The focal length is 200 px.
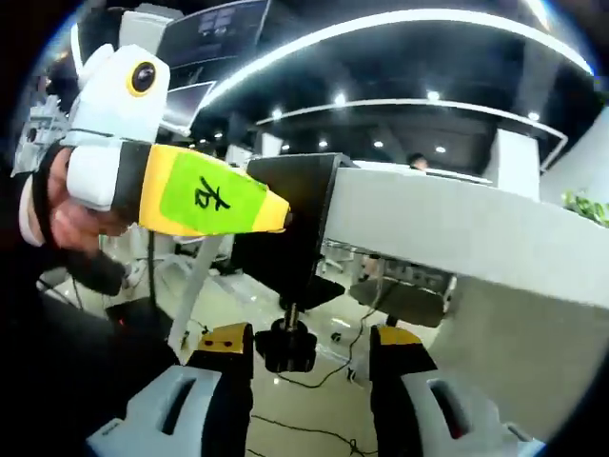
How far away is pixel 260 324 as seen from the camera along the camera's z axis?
1.13 m

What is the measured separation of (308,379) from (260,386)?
22.9cm

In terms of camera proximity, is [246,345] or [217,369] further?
[246,345]

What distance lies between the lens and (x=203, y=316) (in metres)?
1.01

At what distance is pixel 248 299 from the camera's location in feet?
4.65

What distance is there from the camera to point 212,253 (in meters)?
0.60

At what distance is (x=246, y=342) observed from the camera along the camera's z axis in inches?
3.25

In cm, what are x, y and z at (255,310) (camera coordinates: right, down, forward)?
(-40.8, 57.2, 128.3)

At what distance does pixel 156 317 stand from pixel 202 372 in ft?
3.54

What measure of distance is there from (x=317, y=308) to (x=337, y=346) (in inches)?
19.82

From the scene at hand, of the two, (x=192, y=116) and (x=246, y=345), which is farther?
(x=192, y=116)

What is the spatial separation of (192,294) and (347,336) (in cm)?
98.2

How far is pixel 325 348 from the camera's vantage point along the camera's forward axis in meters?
1.00

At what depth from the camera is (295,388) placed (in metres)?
0.66

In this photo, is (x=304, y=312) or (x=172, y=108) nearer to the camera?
(x=172, y=108)

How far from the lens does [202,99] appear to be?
549 millimetres

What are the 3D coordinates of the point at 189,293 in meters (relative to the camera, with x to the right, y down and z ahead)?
(-0.443, 0.231, 0.592)
